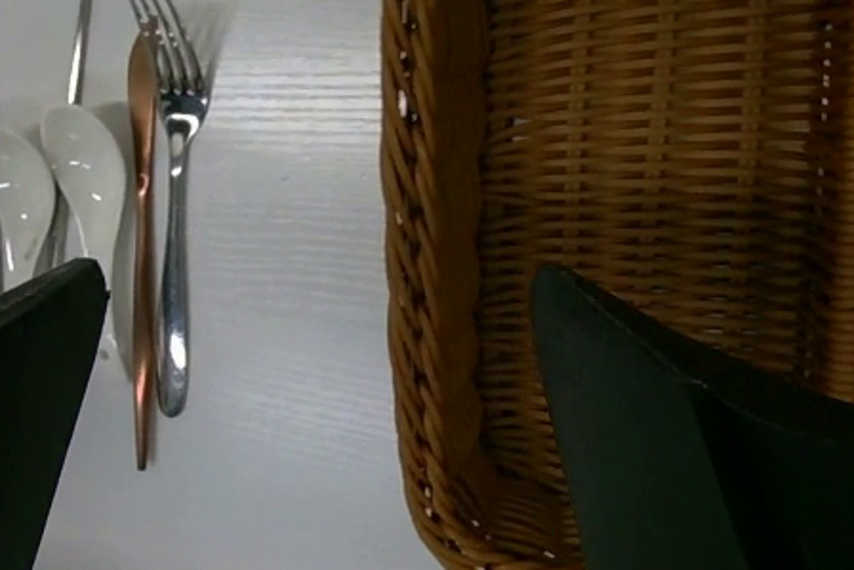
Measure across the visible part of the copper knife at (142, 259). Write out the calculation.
Real size: about 20.4 cm
Edges: (142, 33), (142, 469)
Size in the image = 469 - 33 = 436 px
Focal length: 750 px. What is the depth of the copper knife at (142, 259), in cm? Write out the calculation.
Distance = focal length * real size / size in the image = 750 * 20.4 / 436 = 35.1 cm
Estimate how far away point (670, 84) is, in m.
0.255
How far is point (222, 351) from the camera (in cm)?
33.6
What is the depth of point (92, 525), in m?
0.374
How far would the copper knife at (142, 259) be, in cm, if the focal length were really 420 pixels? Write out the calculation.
Distance = focal length * real size / size in the image = 420 * 20.4 / 436 = 19.7 cm
